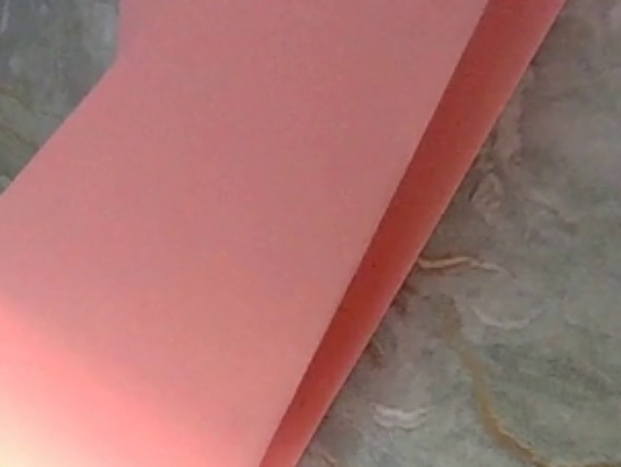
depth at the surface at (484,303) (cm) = 9.9
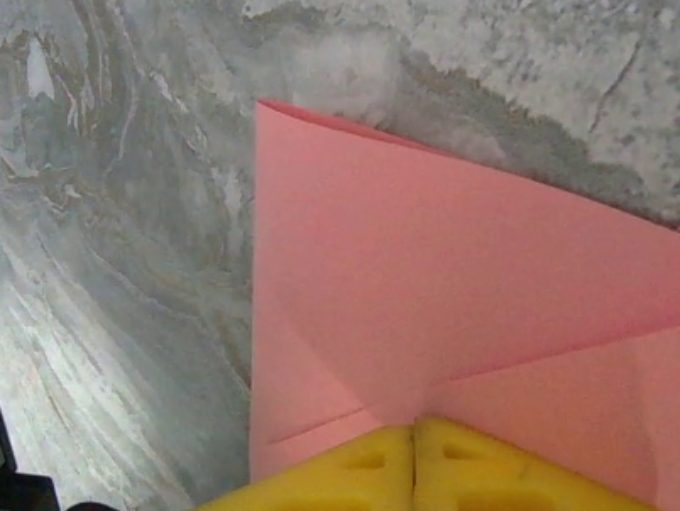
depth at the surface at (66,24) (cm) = 17.4
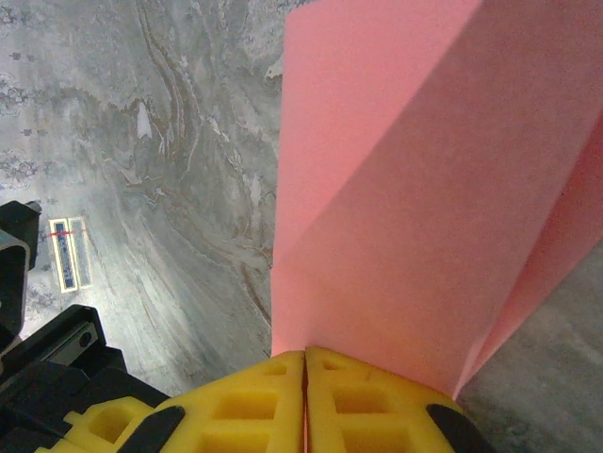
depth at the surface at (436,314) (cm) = 6.6
